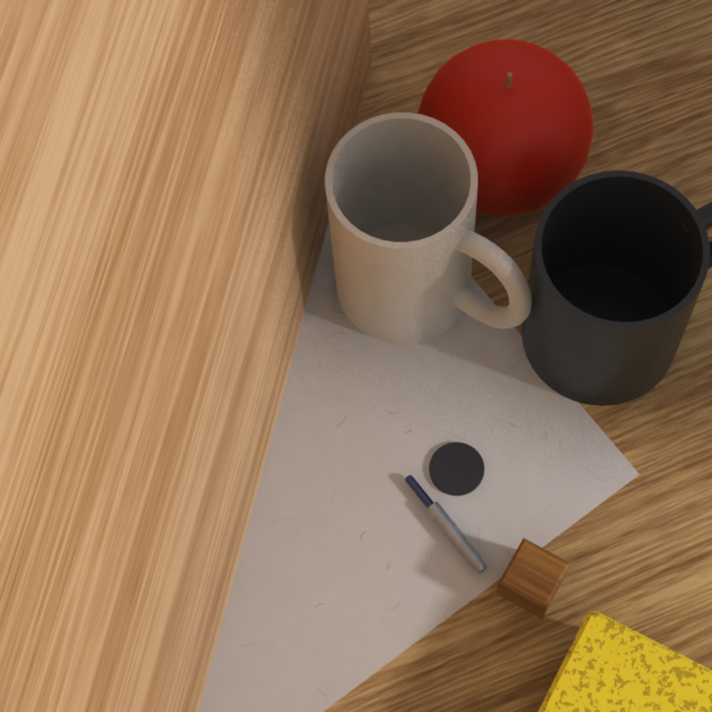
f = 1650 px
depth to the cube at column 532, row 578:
72 centimetres.
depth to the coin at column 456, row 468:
77 centimetres.
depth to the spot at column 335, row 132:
78 centimetres.
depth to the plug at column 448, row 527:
75 centimetres.
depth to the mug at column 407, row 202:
79 centimetres.
